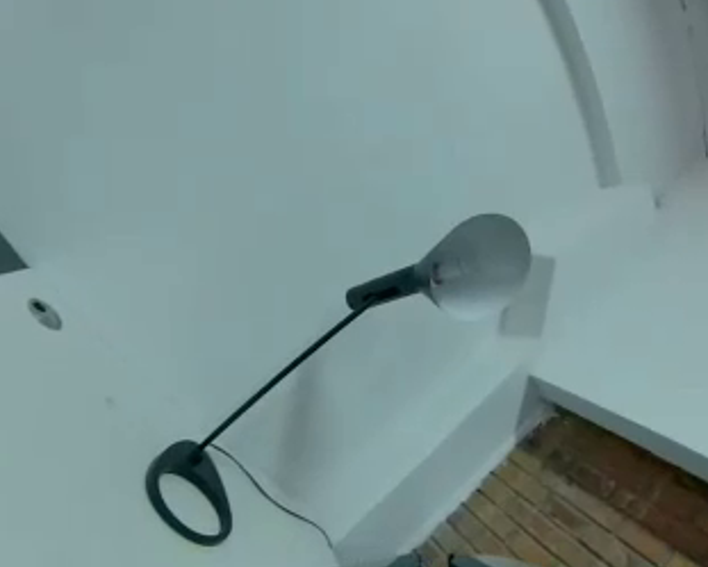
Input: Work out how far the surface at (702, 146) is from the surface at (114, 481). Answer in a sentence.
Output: From the surface at (702, 146) to the surface at (114, 481) it is 2.132 meters.
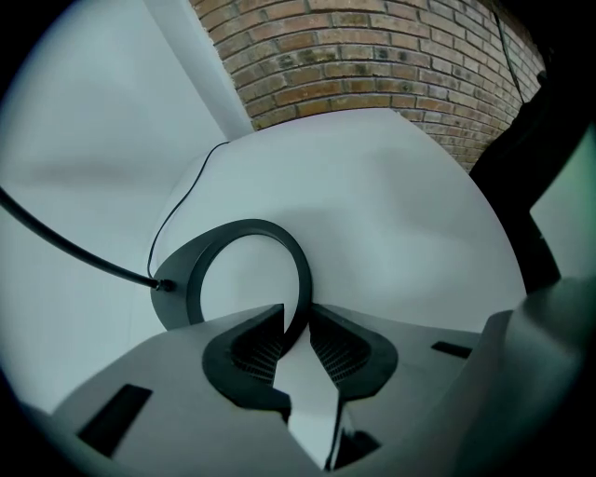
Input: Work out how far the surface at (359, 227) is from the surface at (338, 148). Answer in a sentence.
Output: From the surface at (359, 227) to the surface at (338, 148) it is 0.134 meters.
